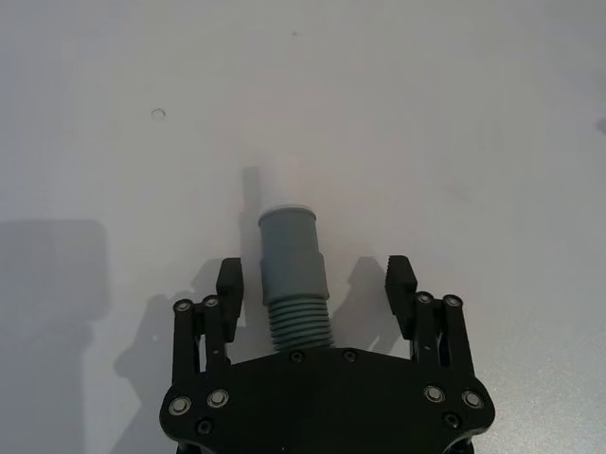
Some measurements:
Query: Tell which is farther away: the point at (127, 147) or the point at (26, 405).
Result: Looks like the point at (127, 147).
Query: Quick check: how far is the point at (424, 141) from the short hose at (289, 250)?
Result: 9.9 centimetres or so.
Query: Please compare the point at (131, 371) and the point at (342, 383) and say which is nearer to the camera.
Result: The closer one is the point at (342, 383).
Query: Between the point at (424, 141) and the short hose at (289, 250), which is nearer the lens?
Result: It's the short hose at (289, 250).
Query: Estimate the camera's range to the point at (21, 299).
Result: Maybe 16.0 centimetres.
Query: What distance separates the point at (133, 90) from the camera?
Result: About 19.6 centimetres from the camera.
